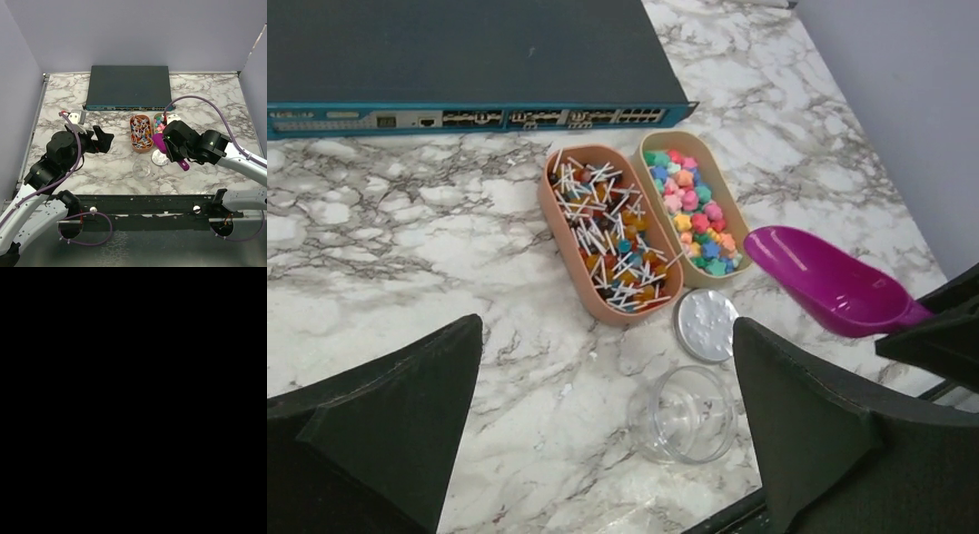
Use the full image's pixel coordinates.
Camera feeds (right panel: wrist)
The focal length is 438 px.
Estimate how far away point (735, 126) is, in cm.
63.6
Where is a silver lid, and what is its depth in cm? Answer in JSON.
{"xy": [707, 325], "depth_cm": 47.3}
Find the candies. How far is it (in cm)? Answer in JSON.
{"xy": [695, 215], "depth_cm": 49.4}
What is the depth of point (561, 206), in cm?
44.9
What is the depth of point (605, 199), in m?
0.470
